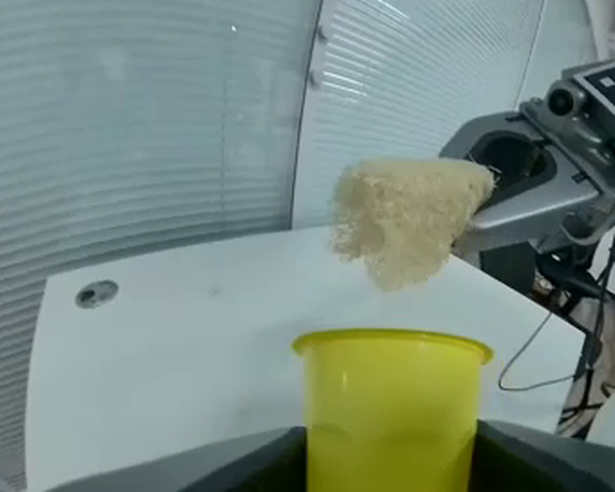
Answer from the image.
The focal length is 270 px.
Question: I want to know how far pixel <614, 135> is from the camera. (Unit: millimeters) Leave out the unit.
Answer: 95

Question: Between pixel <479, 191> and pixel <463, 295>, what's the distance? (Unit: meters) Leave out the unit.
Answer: 0.400

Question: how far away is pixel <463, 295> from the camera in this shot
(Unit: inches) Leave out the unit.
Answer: 17.1

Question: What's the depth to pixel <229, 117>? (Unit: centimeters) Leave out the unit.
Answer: 49.8

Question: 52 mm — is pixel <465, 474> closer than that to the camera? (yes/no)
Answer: No

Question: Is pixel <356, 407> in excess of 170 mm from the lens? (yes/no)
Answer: No

